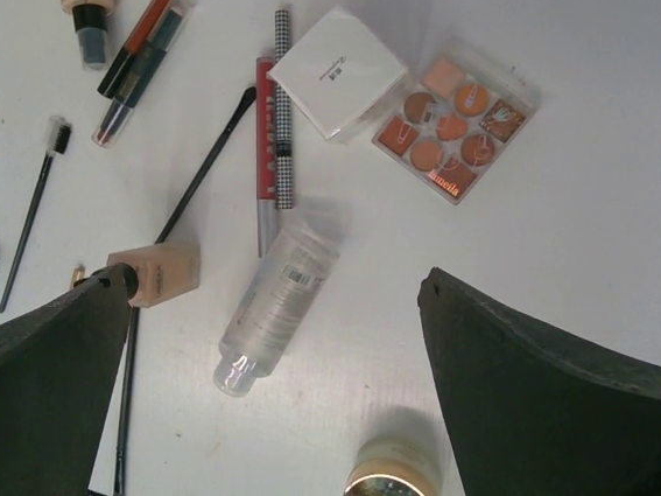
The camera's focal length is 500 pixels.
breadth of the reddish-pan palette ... 76 mm
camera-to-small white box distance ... 271 mm
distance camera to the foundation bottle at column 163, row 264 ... 317 mm
